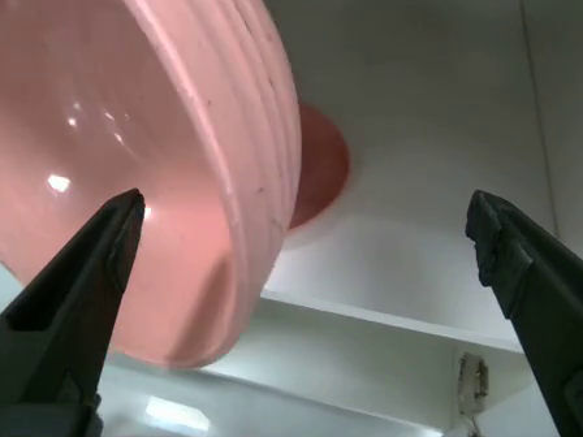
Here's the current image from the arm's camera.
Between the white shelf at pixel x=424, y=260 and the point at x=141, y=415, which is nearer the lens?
The white shelf at pixel x=424, y=260 sits closer.

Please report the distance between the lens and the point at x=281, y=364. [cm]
53.5 centimeters from the camera.

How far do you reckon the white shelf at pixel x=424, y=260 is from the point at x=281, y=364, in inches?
approx 11.8 inches

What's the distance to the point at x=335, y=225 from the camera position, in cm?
Around 31.9 centimeters.

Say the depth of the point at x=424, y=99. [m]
It's roughly 0.377 meters from the lens.

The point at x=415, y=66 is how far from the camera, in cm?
Roughly 40.1 centimeters.

